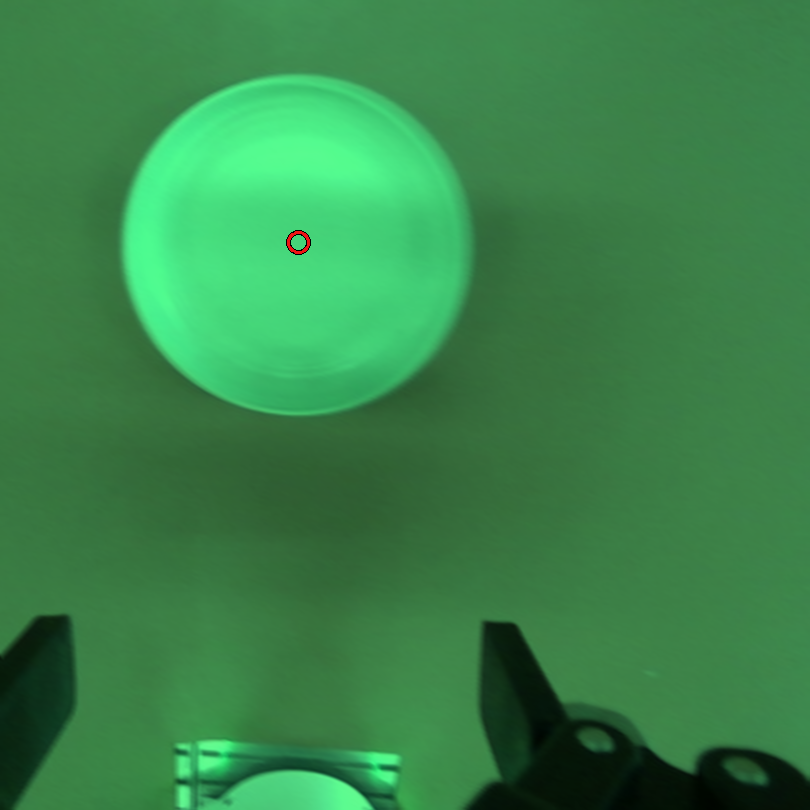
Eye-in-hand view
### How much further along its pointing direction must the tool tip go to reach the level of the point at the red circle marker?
27 centimeters.

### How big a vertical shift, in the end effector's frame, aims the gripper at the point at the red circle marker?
Up: 11 centimeters.

